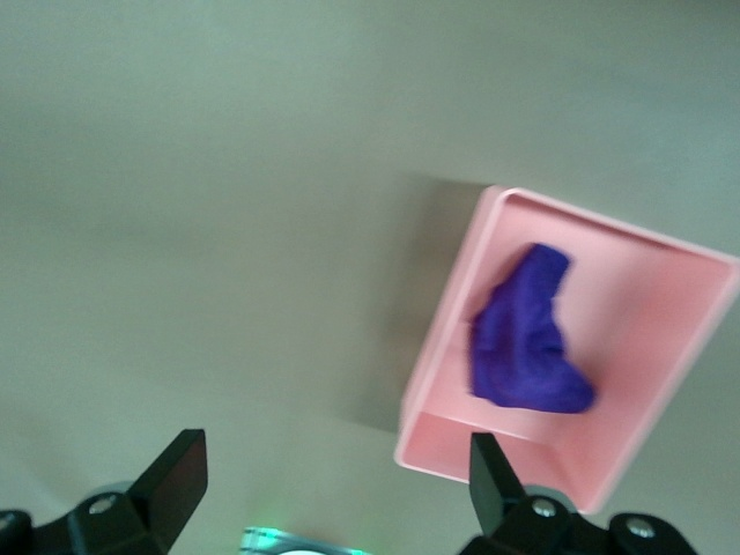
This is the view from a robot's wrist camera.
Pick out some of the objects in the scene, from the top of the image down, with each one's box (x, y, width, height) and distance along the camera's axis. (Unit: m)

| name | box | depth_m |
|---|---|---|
| pink plastic bin | [395, 187, 345, 325] | 0.527 |
| purple cloth | [471, 244, 123, 169] | 0.518 |

